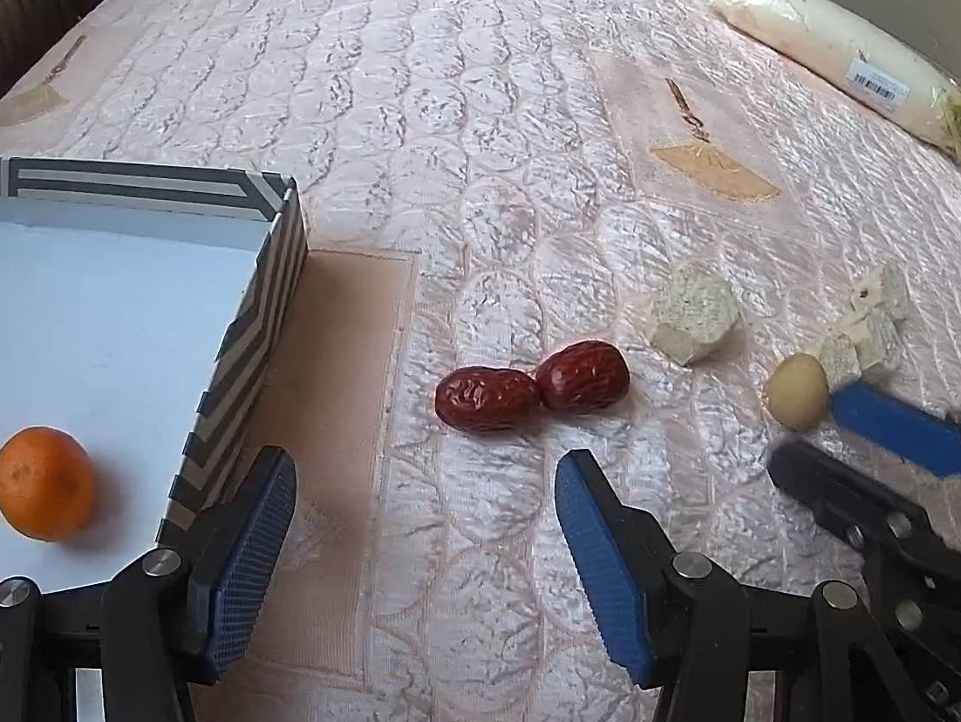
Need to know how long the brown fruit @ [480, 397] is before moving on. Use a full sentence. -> Lengthwise, the brown fruit @ [480, 397] comes in at around 2.9 centimeters.
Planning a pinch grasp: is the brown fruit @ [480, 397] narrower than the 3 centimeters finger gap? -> Yes
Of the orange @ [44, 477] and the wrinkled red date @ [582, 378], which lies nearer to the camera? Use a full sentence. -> Looking at the orange @ [44, 477] and the wrinkled red date @ [582, 378], the camera sits closer to the orange.
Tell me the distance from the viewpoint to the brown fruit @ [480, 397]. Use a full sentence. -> The picture puts the brown fruit @ [480, 397] at a depth of 14.3 centimeters.
